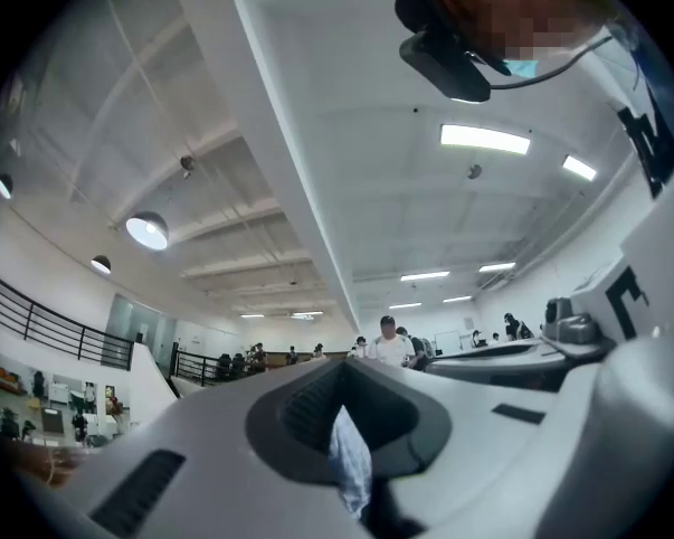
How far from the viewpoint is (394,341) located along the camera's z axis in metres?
1.905

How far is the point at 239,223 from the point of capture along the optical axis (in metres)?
3.296

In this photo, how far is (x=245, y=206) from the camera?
2.980 m

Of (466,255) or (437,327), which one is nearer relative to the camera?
(466,255)

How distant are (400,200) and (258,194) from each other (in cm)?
262.3

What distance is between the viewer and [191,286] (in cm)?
516.5

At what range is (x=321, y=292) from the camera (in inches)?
234.29

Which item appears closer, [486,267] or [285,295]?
[486,267]

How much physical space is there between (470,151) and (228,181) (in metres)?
4.032

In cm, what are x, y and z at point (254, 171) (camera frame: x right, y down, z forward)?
(-134.2, -158.4, 237.8)

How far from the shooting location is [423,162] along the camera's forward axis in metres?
2.263

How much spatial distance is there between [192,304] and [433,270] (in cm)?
857.5

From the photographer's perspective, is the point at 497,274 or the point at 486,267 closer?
the point at 486,267

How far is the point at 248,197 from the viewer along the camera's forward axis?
9.228 ft

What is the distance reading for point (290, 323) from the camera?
6423mm

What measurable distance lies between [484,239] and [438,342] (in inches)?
158.64

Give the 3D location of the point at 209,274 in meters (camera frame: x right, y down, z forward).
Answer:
(-4.050, 0.137, 4.670)

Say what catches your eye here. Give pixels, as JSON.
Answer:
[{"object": "checked cloth", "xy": [351, 464]}]
